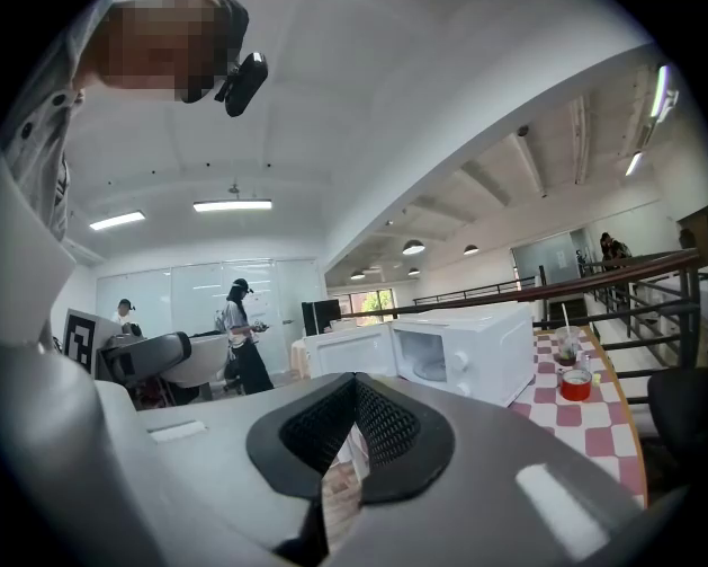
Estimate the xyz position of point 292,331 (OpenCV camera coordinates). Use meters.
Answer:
(-1.318, 1.026, 3.431)

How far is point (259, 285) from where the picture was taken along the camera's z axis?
326.8 cm

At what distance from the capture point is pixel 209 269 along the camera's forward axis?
2.832 meters

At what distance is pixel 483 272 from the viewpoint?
5373 millimetres

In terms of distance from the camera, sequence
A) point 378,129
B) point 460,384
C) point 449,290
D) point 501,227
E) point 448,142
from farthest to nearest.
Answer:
1. point 449,290
2. point 501,227
3. point 378,129
4. point 448,142
5. point 460,384

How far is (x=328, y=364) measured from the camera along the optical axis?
23.70 inches

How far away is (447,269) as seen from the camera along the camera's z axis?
257.97 inches

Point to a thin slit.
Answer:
(354, 435)

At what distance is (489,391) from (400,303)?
23.418ft

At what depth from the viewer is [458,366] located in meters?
0.306

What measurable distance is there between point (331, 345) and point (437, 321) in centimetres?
38.6

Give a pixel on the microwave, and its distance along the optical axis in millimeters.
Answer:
(446, 353), 373 millimeters

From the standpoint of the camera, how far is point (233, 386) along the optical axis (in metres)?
2.253

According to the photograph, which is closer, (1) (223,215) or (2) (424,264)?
(1) (223,215)

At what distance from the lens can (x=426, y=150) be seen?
1225mm

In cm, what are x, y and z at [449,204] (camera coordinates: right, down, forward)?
(292.5, -243.6, 455.4)

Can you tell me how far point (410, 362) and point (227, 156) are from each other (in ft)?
11.594

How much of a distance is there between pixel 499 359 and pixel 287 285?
12.120 feet

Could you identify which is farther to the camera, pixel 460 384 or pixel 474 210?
pixel 474 210
